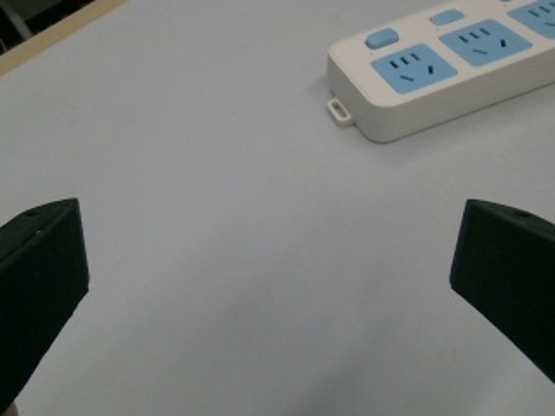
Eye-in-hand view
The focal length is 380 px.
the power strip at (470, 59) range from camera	8.3 in
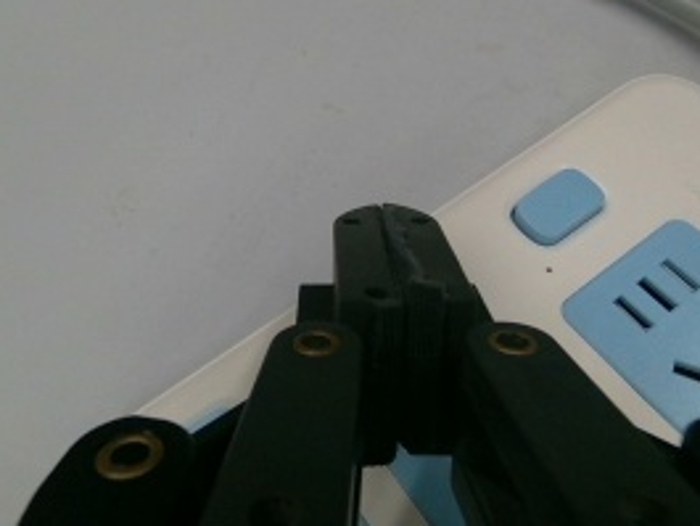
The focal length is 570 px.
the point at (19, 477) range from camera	5.0 in
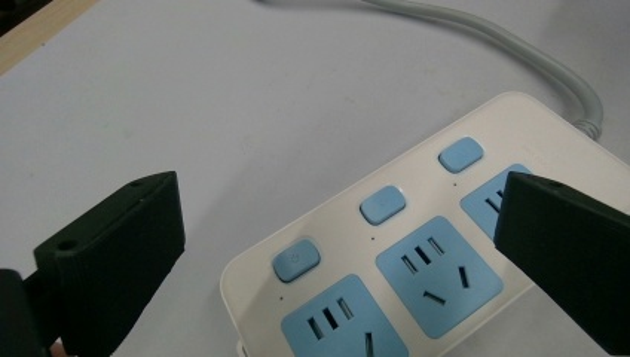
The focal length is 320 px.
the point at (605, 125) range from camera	6.5 in
